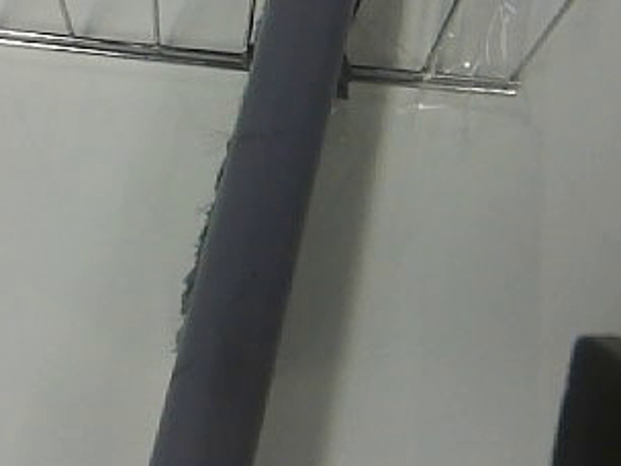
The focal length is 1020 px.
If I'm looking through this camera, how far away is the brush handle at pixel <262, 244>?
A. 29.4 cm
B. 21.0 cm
A. 29.4 cm

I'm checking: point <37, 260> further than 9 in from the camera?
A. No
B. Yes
B. Yes

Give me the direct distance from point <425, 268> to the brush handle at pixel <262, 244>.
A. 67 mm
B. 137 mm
B. 137 mm

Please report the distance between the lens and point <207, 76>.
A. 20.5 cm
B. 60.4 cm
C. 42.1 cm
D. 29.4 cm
C. 42.1 cm

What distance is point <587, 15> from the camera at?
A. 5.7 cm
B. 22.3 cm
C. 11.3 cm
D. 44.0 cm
D. 44.0 cm

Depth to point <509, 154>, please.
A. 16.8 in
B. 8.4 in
A. 16.8 in

